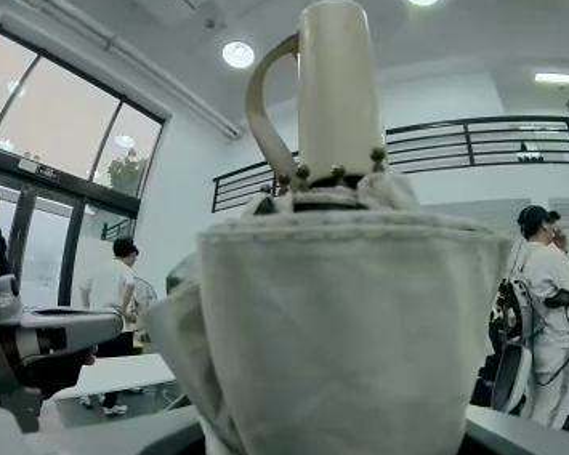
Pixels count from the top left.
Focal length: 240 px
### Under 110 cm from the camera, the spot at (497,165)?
no

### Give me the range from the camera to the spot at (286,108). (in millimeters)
Maybe 4615 mm.

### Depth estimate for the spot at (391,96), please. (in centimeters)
About 353.7 cm from the camera.

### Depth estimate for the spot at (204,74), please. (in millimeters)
4577 mm from the camera.

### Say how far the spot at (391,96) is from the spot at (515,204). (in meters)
Straight line: 2.518 m.

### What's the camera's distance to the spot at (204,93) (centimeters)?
Looks like 463.9 cm.

